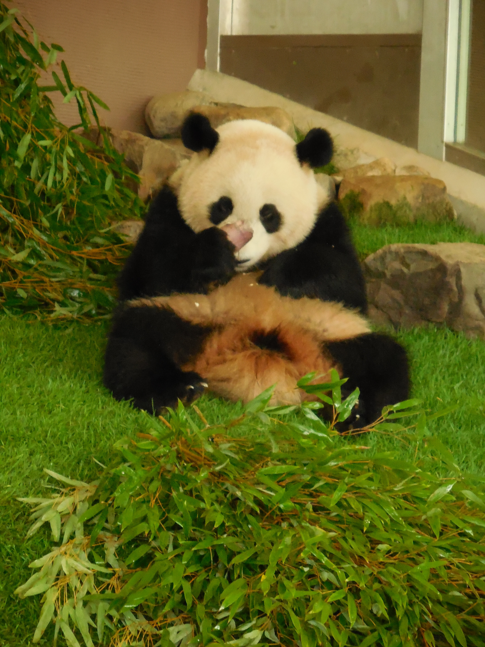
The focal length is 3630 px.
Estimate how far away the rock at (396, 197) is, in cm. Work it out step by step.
Edge pixels: (338, 201), (448, 197)
Physical span ≈ 33.4 cm
Span in the image = sqrt((448 - 338)^2 + (201 - 197)^2) = 110 px
Depth = focal length * physical span / span in the image = 3630 * 33.4 / 110 = 1102.2 cm
